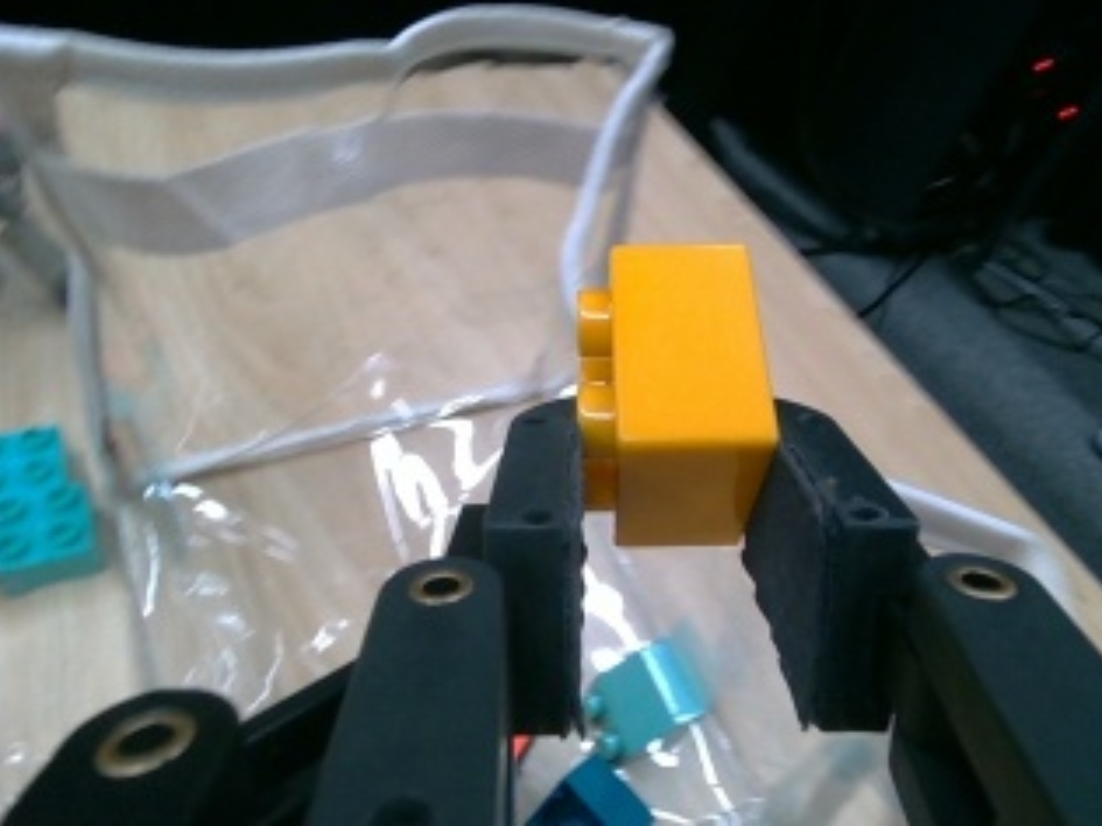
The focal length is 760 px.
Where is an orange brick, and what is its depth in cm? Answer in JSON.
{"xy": [680, 393], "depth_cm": 9.4}
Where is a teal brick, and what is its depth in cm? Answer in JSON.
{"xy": [648, 687], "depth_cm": 28.2}
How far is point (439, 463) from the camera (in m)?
0.357
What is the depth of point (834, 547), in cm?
7.4
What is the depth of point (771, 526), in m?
0.092
